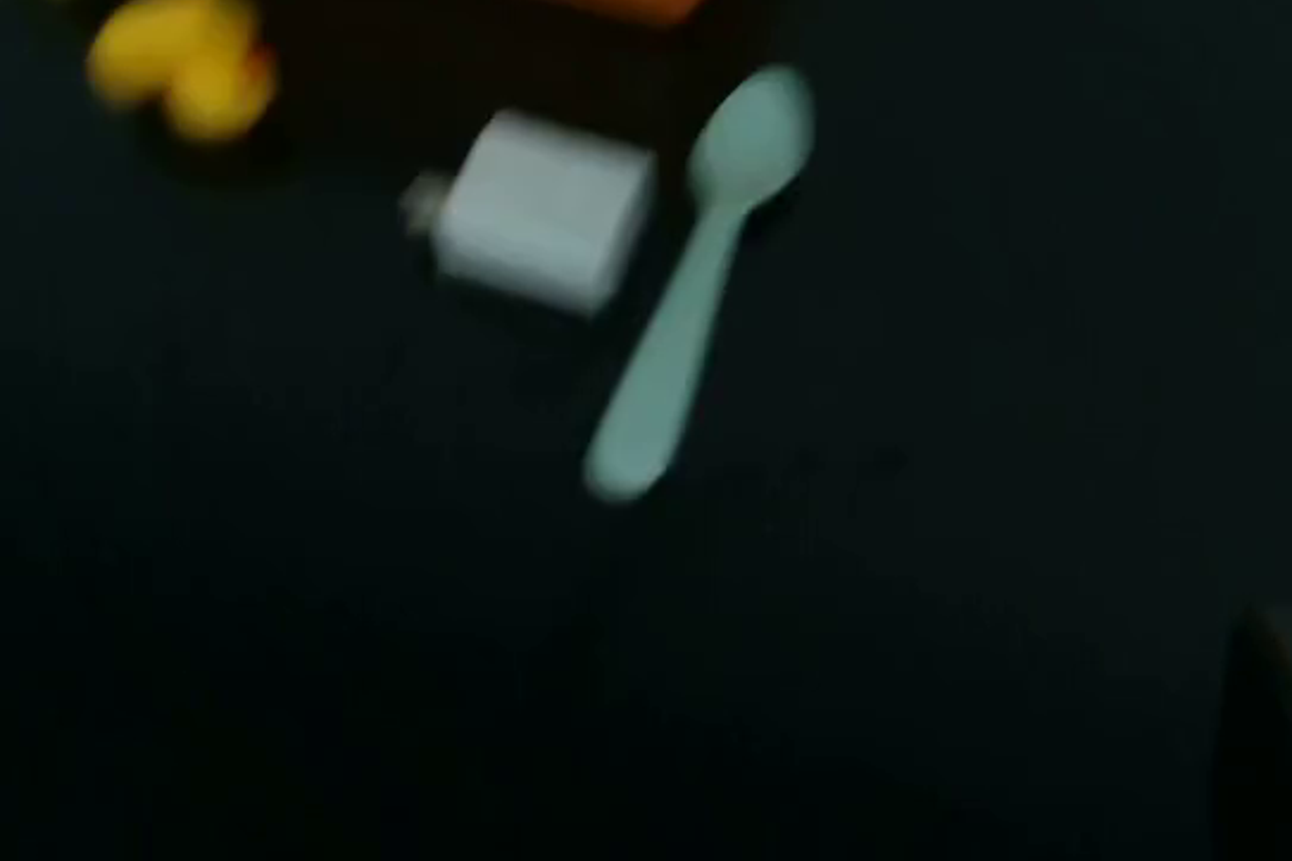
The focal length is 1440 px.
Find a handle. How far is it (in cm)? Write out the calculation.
Location: (643, 426)
Edge pixels: (641, 342), (700, 368)
Size in pixels = sqrt((700 - 641)**2 + (368 - 342)**2) = 64 px
Actual size ~ 2.0 cm
Depth = focal length * actual size / size in pixels = 1440 * 2.0 / 64 = 45.0 cm
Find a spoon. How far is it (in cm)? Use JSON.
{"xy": [757, 136], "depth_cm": 49.2}
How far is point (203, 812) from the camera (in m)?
0.366
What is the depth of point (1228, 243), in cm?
49.0
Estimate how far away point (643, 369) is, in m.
0.437
